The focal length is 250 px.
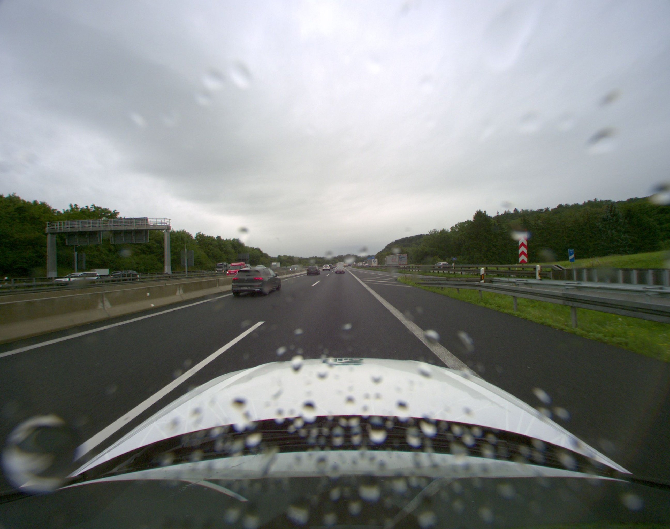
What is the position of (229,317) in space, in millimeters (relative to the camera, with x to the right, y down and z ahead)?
(-3280, 1608, 7474)

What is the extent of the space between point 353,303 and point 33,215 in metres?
55.7

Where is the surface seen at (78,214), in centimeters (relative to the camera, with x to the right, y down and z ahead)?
(-4938, -900, 4732)

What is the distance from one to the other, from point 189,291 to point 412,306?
33.0ft

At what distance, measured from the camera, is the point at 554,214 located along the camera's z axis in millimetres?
73725

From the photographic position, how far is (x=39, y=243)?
35.6 meters

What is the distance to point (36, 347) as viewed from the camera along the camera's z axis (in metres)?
4.81

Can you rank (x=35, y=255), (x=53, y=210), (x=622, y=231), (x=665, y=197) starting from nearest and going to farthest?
(x=35, y=255), (x=53, y=210), (x=622, y=231), (x=665, y=197)

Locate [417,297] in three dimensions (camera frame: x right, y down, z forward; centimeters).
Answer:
(345, 153, 1116)

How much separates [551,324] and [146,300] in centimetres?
1257

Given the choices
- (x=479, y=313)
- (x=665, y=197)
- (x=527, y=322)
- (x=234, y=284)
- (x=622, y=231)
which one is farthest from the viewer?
(x=665, y=197)

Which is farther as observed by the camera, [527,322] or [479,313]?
[479,313]

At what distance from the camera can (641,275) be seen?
11.1 m

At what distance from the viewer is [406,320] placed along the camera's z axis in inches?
264

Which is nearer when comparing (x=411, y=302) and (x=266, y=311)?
(x=266, y=311)

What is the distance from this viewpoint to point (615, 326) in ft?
16.5

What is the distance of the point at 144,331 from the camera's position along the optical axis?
5984 mm

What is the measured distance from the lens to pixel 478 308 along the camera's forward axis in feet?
27.4

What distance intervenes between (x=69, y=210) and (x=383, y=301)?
226 feet

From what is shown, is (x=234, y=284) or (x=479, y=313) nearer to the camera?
(x=479, y=313)

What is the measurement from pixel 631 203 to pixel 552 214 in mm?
29609

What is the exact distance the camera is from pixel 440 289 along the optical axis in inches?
554

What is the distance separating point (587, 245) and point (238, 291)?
9193 cm
